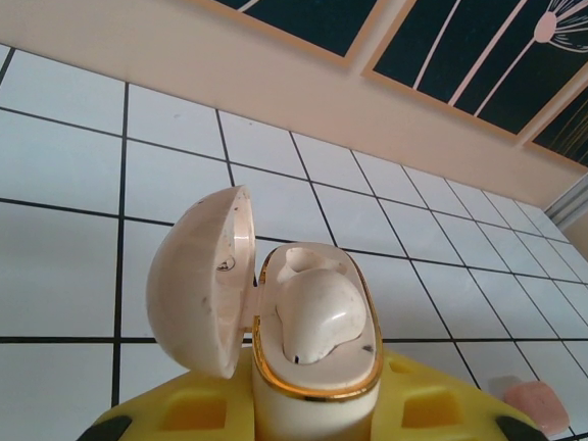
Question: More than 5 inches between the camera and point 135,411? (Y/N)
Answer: N

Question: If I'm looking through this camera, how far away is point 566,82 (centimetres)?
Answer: 58.8 centimetres

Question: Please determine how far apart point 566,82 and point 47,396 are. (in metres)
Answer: 0.715 metres

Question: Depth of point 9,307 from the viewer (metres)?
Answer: 0.221 metres

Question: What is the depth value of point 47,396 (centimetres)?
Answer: 20.1 centimetres

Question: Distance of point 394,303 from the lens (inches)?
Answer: 15.0 inches

